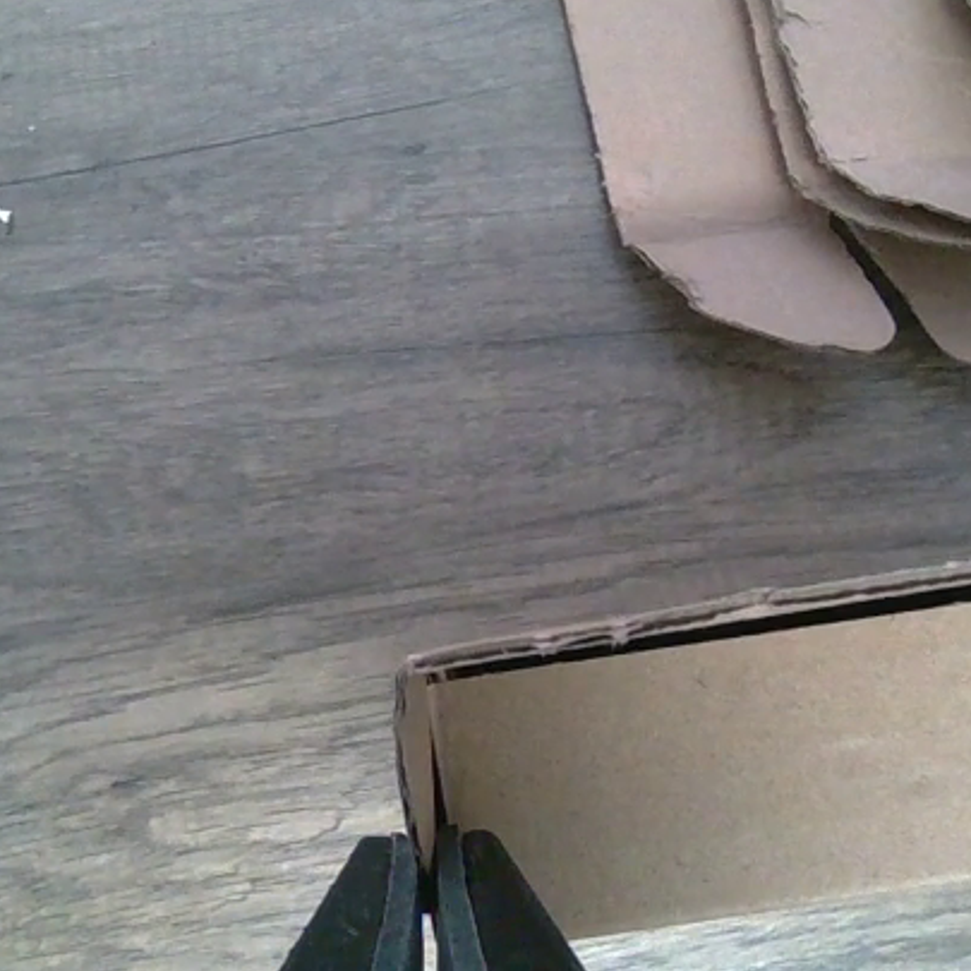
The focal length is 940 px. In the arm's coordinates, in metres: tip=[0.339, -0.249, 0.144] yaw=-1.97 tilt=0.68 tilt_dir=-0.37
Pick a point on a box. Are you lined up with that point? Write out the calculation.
Box: pixel (960, 720)
Going straight down, the gripper lands at: (443, 828)
Offset right in the picture ≈ 0.056 m
Offset up in the picture ≈ 0.016 m
Picture right, in the arm's axes = (cos(yaw), sin(yaw)) = (cos(-1.97), sin(-1.97)) = (-0.389, -0.921)
Picture up, in the arm's axes = (-sin(yaw), cos(yaw)) = (0.921, -0.389)
Move = offset right * picture right + offset up * picture up = 0.056 * (-0.389, -0.921) + 0.016 * (0.921, -0.389) = (-0.007, -0.058) m
New position = tip + move = (0.339, -0.249) + (-0.007, -0.058) = (0.332, -0.307) m
Distance to move = sqrt((-0.007)^2 + (-0.058)^2) = 0.058 m
Lined up (within 0.02 m)? 0.058 >= 0.02, so no
